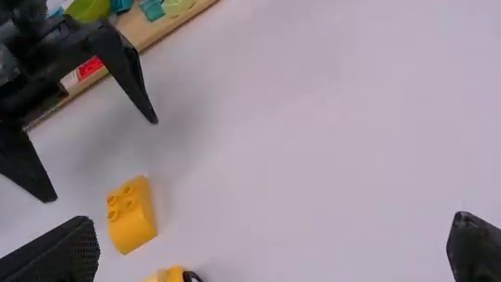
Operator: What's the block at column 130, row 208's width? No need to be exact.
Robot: approx. 4 cm
